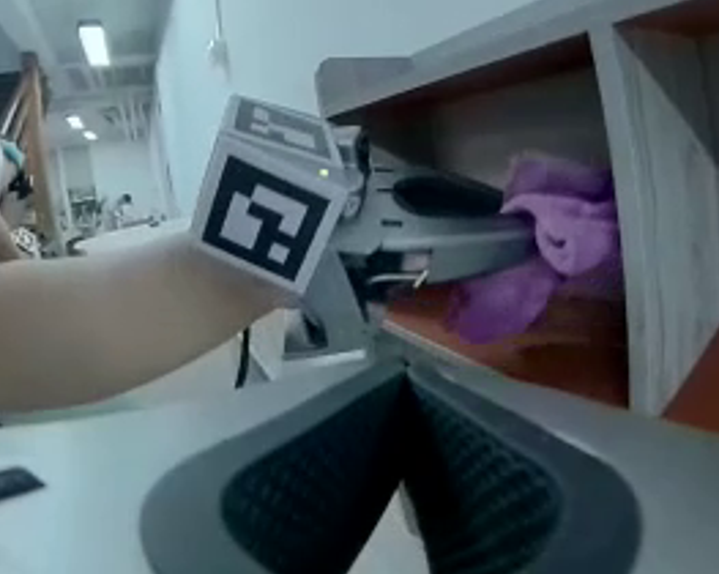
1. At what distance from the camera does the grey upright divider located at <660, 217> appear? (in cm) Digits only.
17.0
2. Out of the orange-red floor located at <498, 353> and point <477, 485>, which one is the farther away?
orange-red floor located at <498, 353>
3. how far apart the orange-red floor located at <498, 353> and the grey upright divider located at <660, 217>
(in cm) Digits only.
16.3
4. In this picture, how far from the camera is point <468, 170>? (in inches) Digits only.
16.6
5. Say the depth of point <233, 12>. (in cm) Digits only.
103.9
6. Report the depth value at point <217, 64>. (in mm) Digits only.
1260
